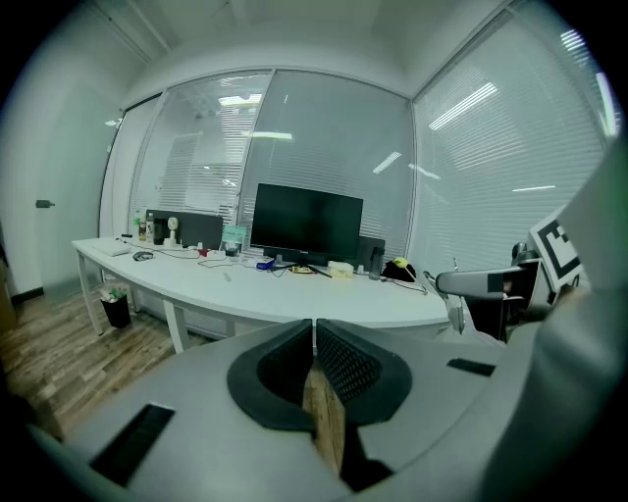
So is the point at (x=332, y=197) further from the camera than 0.38 m, would you say? Return JSON.
Answer:
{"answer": true}
At what distance from the camera does the point at (x=404, y=163) appear? Report lengths in m. Return JSON.
Answer:
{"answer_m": 0.955}
Find the distance between the point at (x=427, y=189) and the camera. Report lengths in m. Return JSON.
Answer:
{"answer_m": 0.862}
Estimate the distance between the camera and the point at (x=243, y=151). Report lengths in m. Return JSON.
Answer:
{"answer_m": 0.877}
If I'm looking through this camera, how far away is the point at (x=225, y=214)? Report lengths in m. Return JSON.
Answer:
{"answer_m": 0.919}
Can you measure the point at (x=389, y=168) to the point at (x=420, y=222)? Report lengths in m. Return JSON.
Answer:
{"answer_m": 0.460}
Tell me the distance between the camera and the point at (x=389, y=168). Report lengths in m. Return JSON.
Answer:
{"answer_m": 0.952}
camera to the point at (x=420, y=222) distance pls
Report lengths in m. Return JSON.
Answer:
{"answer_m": 0.929}
